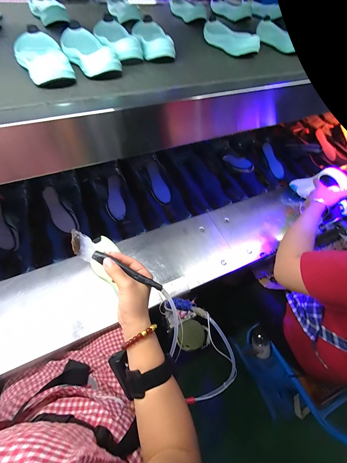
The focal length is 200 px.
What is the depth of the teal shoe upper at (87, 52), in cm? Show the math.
Edges: (65, 29), (117, 76)
Real span parallel to the image plane ≈ 15.0 cm
Span in the image = √((117 - 65)² + (76 - 29)²) = 70 px
Depth = focal length × real span / span in the image = 200 × 15.0 / 70 = 42.9 cm
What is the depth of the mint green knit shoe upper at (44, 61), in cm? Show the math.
Edges: (27, 28), (72, 84)
Real span parallel to the image plane ≈ 14.2 cm
Span in the image = √((72 - 27)² + (84 - 28)²) = 72 px
Depth = focal length × real span / span in the image = 200 × 14.2 / 72 = 39.4 cm
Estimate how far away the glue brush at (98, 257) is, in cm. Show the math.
Edges: (72, 229), (161, 291)
Real span parallel to the image plane ≈ 17.5 cm
Span in the image = √((161 - 72)² + (291 - 229)²) = 108 px
Depth = focal length × real span / span in the image = 200 × 17.5 / 108 = 32.4 cm
